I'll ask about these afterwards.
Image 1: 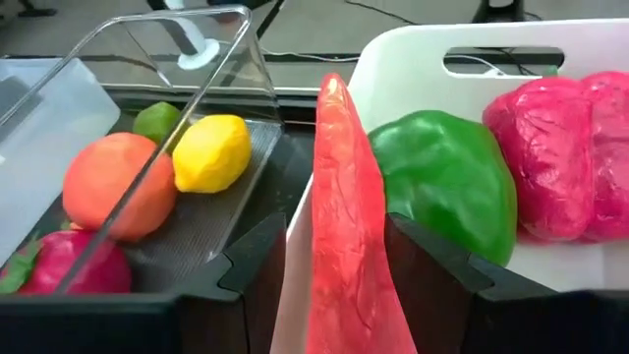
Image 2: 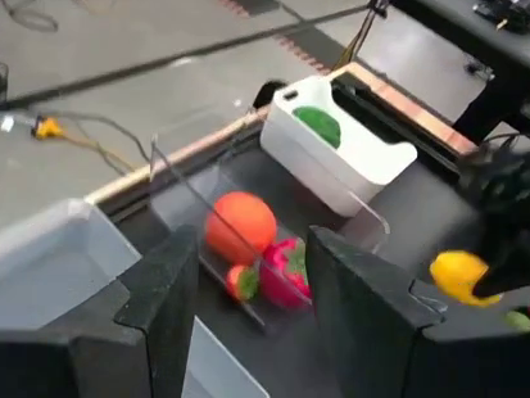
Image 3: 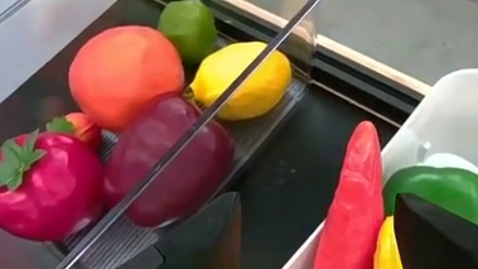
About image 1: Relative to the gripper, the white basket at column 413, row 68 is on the right.
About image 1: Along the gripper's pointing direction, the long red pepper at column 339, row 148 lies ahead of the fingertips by 2.5 centimetres.
